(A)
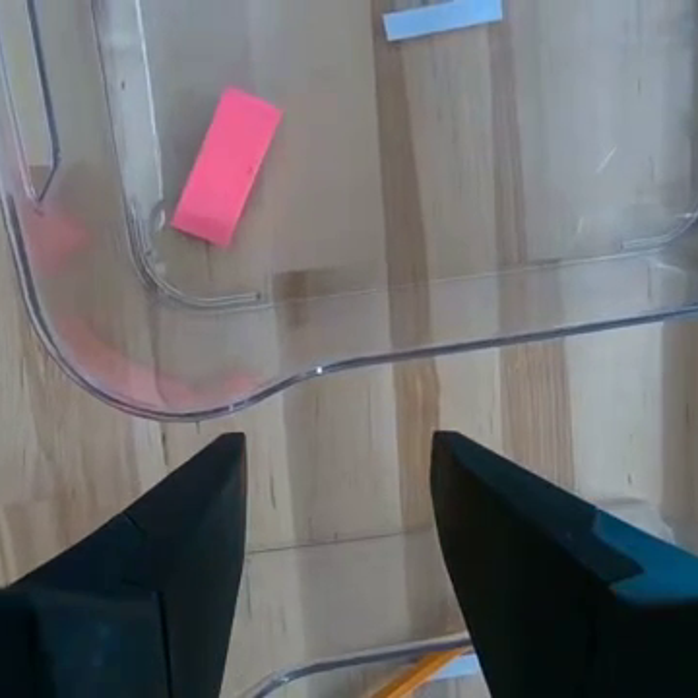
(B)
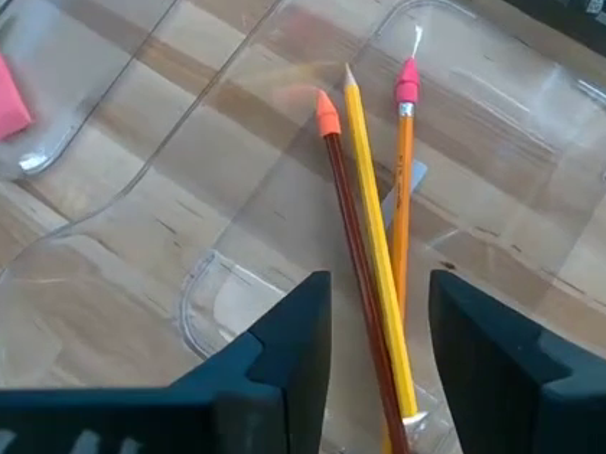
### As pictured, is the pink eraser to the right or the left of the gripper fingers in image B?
left

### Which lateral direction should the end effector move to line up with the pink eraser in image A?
left

